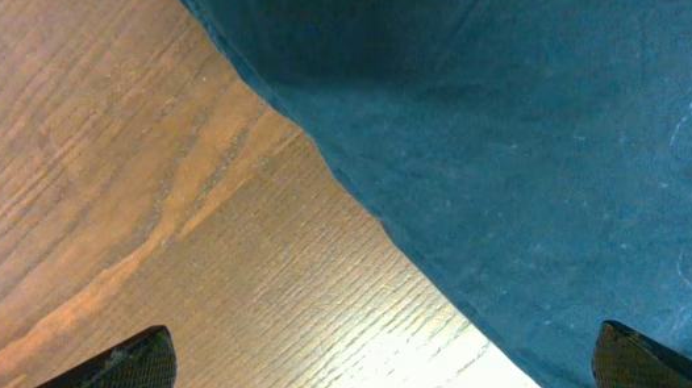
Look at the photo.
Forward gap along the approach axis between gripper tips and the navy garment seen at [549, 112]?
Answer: 15.0 cm.
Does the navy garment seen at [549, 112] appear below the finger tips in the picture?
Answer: No.
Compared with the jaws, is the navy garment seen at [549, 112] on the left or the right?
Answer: Right.
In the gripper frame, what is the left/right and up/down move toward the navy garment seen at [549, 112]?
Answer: Right 8.7 cm, up 2.2 cm.
